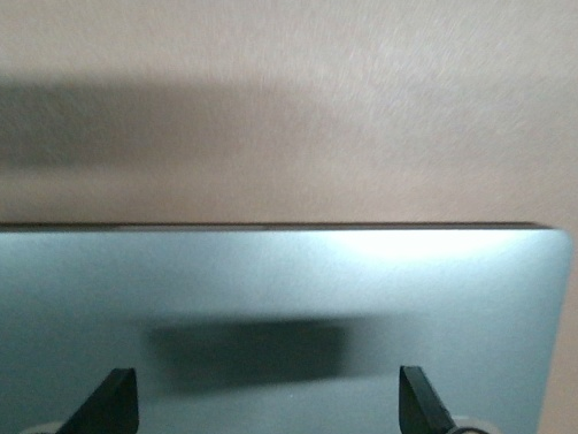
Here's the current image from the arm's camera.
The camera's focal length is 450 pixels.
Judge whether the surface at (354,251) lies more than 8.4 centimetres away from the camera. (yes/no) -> Yes
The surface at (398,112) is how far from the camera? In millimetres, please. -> 165 millimetres.
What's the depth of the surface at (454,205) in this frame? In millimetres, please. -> The surface at (454,205) sits about 177 millimetres away.
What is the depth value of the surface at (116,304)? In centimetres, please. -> Roughly 16.7 centimetres.
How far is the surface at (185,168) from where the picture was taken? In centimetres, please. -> The surface at (185,168) sits about 16.2 centimetres away.
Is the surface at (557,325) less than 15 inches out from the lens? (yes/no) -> Yes
